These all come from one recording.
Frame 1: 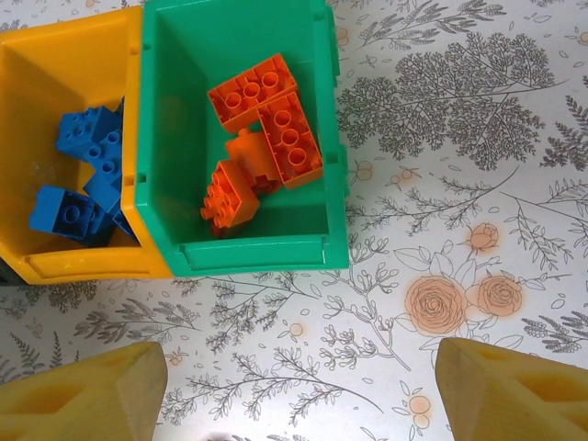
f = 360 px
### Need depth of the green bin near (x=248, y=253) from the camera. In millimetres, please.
230

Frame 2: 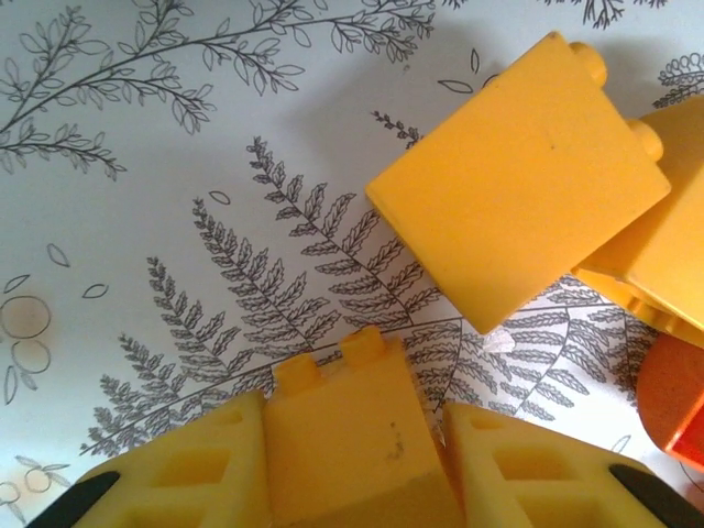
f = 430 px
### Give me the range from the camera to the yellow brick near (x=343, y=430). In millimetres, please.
79

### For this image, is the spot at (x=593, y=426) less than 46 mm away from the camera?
Nope

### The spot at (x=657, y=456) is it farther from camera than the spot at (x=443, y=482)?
Yep

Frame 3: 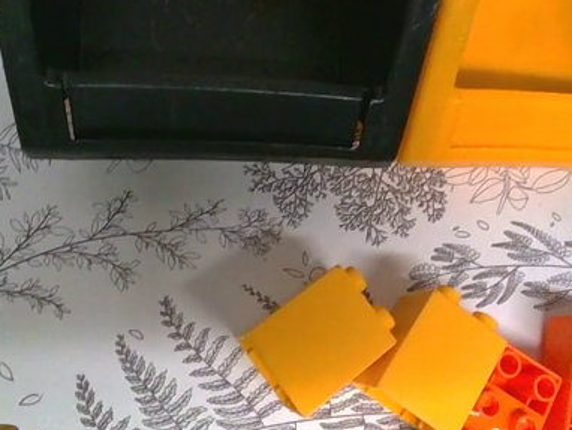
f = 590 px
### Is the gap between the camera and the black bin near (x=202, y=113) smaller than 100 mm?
Nope

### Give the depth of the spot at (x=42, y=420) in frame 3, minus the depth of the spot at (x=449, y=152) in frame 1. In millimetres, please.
-67

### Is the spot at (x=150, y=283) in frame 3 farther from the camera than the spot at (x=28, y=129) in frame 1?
Nope

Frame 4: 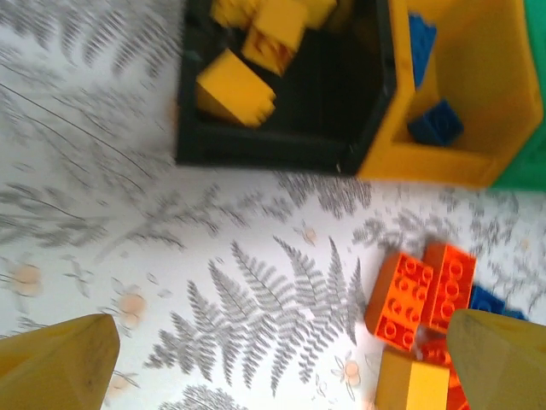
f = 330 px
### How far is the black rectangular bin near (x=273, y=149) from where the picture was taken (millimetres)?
203

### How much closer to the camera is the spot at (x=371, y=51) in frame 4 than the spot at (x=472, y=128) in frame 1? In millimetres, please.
57

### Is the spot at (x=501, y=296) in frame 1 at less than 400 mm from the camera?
Yep

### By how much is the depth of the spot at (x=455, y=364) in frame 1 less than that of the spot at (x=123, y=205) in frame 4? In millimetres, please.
121

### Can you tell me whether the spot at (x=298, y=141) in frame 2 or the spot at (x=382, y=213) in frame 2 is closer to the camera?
spot at (x=382, y=213) in frame 2

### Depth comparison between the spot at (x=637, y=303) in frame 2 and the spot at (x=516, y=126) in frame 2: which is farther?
spot at (x=637, y=303) in frame 2

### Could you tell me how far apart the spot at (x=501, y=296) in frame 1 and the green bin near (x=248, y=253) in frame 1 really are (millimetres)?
168

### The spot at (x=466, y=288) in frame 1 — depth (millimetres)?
239

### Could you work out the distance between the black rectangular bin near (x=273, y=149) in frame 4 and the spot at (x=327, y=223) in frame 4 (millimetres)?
77

